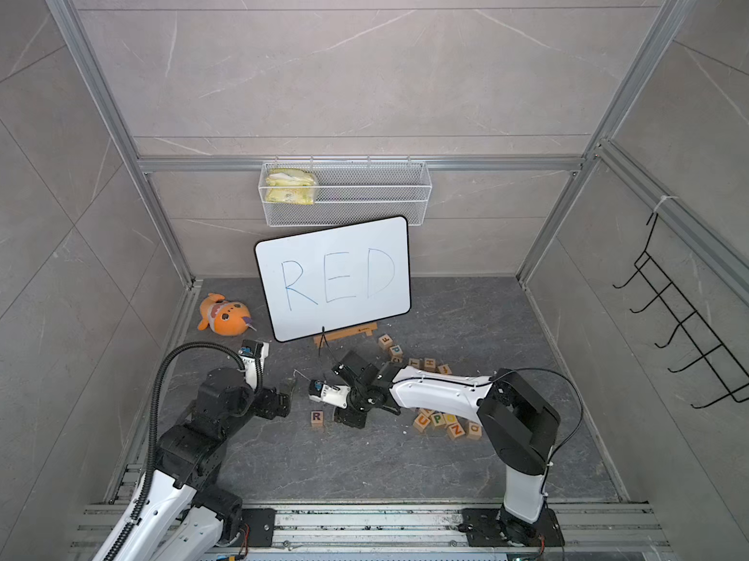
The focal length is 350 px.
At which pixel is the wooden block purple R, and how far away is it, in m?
(318, 418), 0.882 m
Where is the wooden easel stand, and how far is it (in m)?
(368, 330), 1.038 m
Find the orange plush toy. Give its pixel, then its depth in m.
(228, 318), 1.015 m
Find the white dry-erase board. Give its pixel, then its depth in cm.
(321, 281), 95.3 cm
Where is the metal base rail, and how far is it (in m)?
(269, 534), 0.745 m
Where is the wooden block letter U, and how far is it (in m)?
(421, 422), 0.875 m
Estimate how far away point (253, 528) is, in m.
0.745
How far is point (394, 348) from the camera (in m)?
1.011
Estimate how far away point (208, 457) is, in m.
0.498
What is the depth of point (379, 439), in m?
0.876
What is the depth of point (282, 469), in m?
0.834
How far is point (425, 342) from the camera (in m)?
1.062
